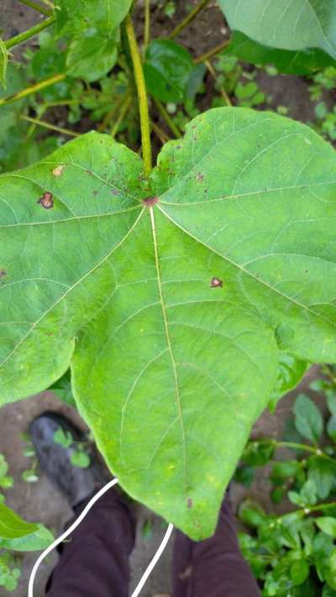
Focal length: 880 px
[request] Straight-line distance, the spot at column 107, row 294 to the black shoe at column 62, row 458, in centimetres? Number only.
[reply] 82.3
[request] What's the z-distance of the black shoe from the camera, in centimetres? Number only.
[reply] 169.4
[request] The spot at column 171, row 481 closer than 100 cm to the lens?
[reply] Yes
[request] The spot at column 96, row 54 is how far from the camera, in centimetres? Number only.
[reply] 118.1
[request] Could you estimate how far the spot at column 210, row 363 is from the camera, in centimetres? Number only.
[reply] 89.1
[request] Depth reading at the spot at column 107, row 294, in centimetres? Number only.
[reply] 94.6
